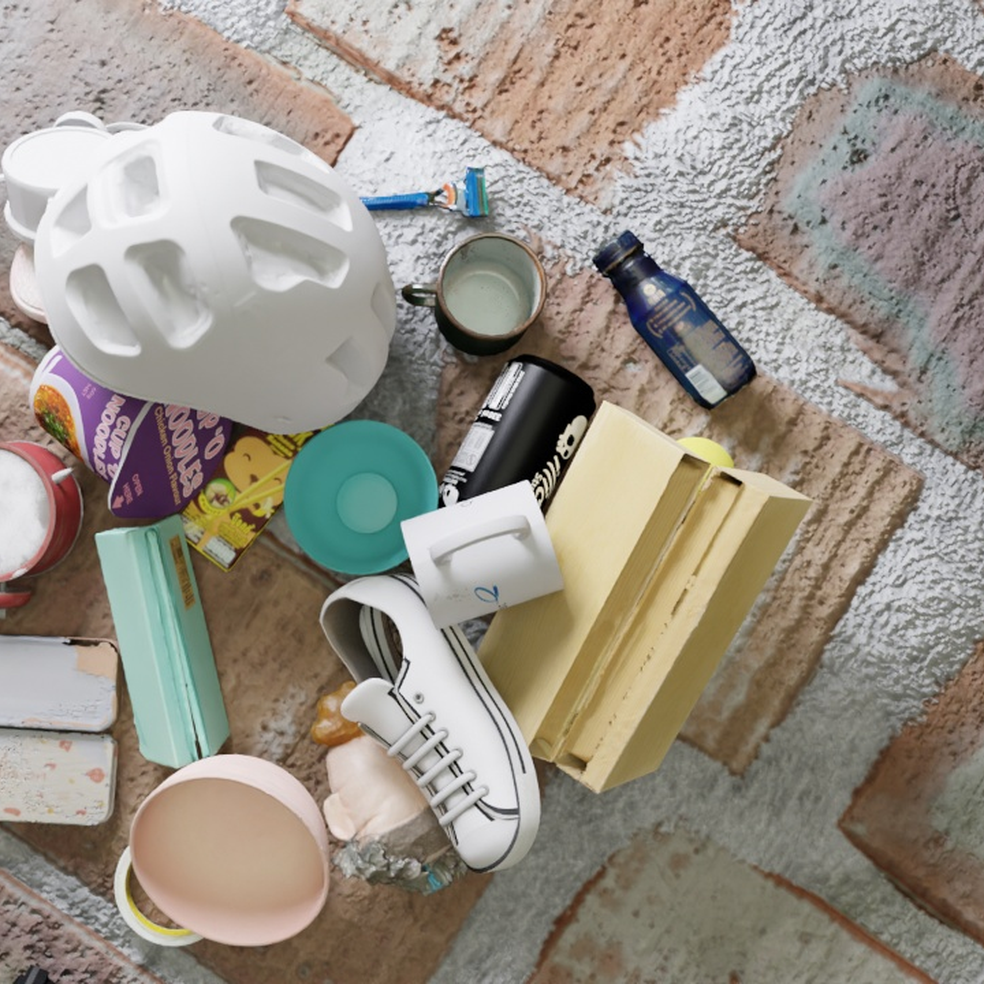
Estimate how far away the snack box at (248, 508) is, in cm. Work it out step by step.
Edge pixels: (312, 432), (215, 565)
Physical size ≈ 13.4 cm
Size in pixels = sqrt((312 - 215)^2 + (565 - 432)^2) = 165 px
Focal length ≈ 1250 px
Distance from the camera = focal length * physical size / size in pixels = 1250 * 13.4 / 165 = 101.5 cm
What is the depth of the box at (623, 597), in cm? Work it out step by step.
Edge pixels: (702, 461), (546, 762)
Physical size ≈ 25.2 cm
Size in pixels = sqrt((702 - 546)^2 + (762 - 461)^2) = 339 px
Distance from the camera = focal length * physical size / size in pixels = 1250 * 25.2 / 339 = 92.9 cm
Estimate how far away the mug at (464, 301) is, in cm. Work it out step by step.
Edge pixels: (441, 334), (534, 253)
Physical size ≈ 9.9 cm
Size in pixels = sqrt((534 - 441)^2 + (334 - 253)^2) = 123 px
Distance from the camera = focal length * physical size / size in pixels = 1250 * 9.9 / 123 = 100.6 cm
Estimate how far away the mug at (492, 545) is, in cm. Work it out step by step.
Edge pixels: (414, 577), (549, 532)
Physical size ≈ 10.2 cm
Size in pixels = sqrt((549 - 414)^2 + (577 - 532)^2) = 142 px
Distance from the camera = focal length * physical size / size in pixels = 1250 * 10.2 / 142 = 89.8 cm
